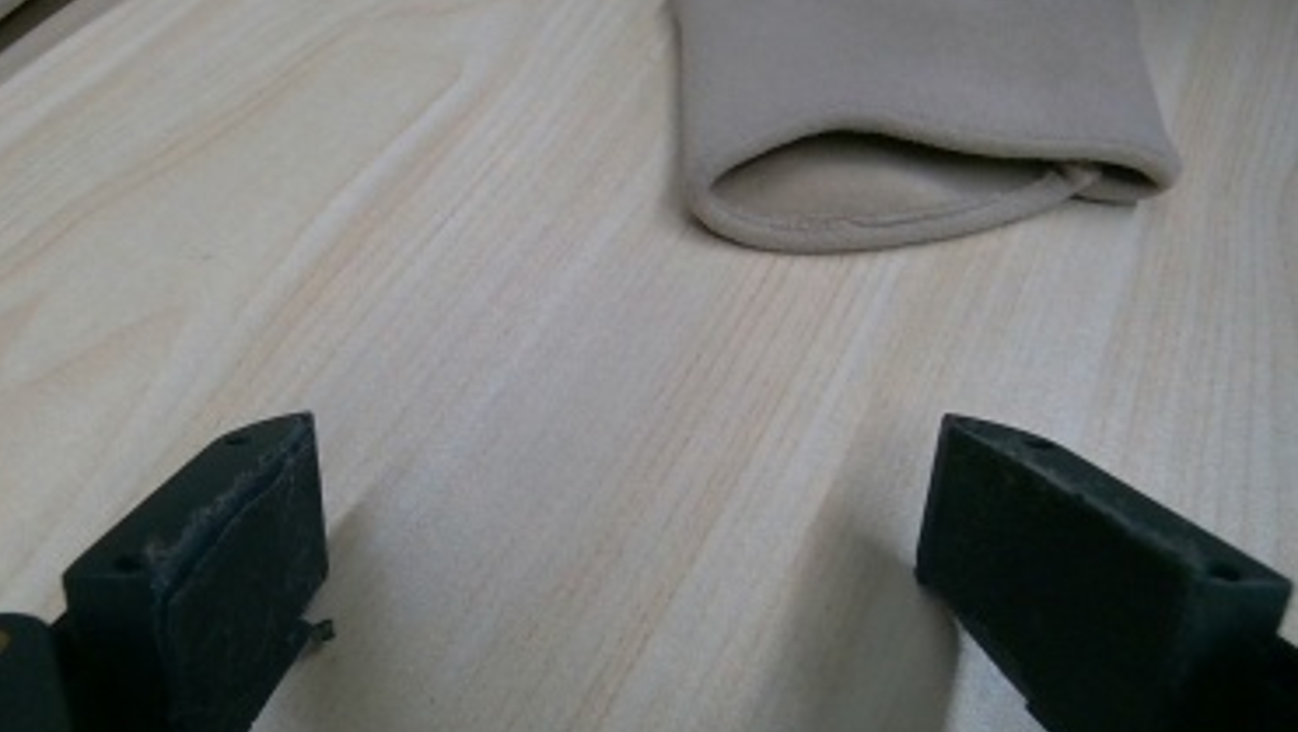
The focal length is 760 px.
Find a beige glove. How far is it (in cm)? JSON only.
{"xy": [904, 117], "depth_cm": 13.5}
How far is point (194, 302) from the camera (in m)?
0.126
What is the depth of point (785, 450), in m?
0.114
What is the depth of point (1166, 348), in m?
0.122
